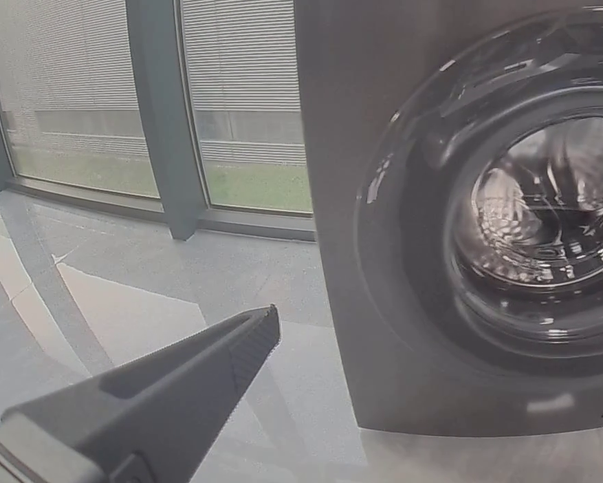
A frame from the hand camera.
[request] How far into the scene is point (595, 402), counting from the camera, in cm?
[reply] Point (595, 402) lies at roughly 44.7 centimetres from the camera.
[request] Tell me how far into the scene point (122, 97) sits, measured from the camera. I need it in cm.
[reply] The range from the camera to point (122, 97) is 127.6 centimetres.
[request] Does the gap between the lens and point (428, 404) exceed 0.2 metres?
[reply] yes
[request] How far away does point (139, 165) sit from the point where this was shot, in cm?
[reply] The depth of point (139, 165) is 142.0 centimetres.
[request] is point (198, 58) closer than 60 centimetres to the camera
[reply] no
